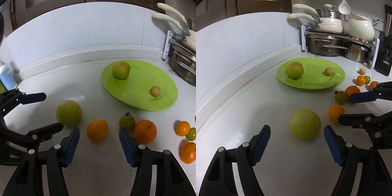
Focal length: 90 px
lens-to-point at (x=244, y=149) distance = 6.2 centimeters
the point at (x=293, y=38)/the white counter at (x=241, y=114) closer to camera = the white counter at (x=241, y=114)
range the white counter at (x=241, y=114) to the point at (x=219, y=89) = 12.3 centimeters
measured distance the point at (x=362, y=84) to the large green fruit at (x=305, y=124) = 23.8 centimeters
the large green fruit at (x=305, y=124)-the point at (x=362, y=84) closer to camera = the large green fruit at (x=305, y=124)
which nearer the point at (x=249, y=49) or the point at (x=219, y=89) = the point at (x=219, y=89)
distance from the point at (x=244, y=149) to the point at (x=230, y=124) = 16.0 centimeters
